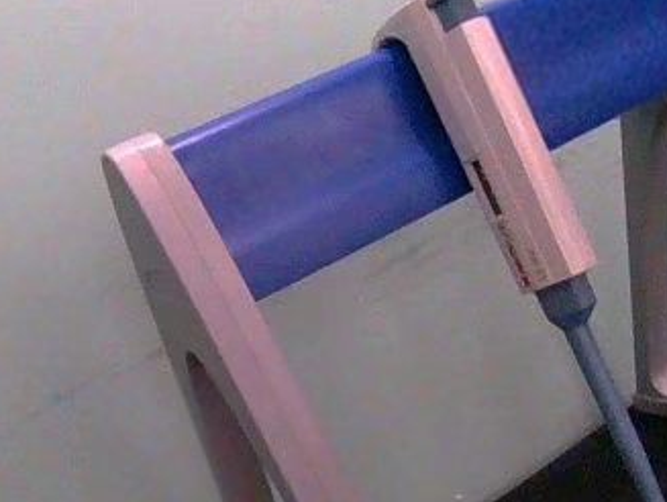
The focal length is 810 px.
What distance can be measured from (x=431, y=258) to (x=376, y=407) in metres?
0.09

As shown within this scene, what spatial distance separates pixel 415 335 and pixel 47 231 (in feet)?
0.66

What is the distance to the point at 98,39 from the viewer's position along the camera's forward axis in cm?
36.2

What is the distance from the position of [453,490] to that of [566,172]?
0.19 metres

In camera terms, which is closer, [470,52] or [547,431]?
[470,52]

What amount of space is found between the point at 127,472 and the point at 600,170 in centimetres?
31.6

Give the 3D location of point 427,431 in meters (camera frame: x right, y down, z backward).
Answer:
(0.051, 0.100, -0.447)

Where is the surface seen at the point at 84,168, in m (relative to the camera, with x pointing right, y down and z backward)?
(-0.114, -0.038, -0.363)

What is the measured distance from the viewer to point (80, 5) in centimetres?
35.6

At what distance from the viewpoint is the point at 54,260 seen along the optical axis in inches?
14.13

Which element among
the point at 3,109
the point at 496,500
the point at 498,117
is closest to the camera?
the point at 498,117

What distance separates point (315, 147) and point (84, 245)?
0.17 metres

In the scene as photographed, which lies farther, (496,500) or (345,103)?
(496,500)

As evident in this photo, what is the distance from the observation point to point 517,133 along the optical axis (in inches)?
9.40

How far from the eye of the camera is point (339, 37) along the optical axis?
1.360 feet

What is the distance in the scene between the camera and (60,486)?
1.200 ft

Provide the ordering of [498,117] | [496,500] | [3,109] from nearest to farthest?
[498,117] → [3,109] → [496,500]

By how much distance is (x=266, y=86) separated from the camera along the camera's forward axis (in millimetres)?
398

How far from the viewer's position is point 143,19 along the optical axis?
1.214 feet

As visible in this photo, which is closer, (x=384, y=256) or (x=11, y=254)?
(x=11, y=254)

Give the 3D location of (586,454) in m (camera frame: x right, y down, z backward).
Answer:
(0.134, 0.109, -0.441)

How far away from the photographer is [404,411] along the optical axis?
17.35 inches

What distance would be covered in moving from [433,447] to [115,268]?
20.3 cm
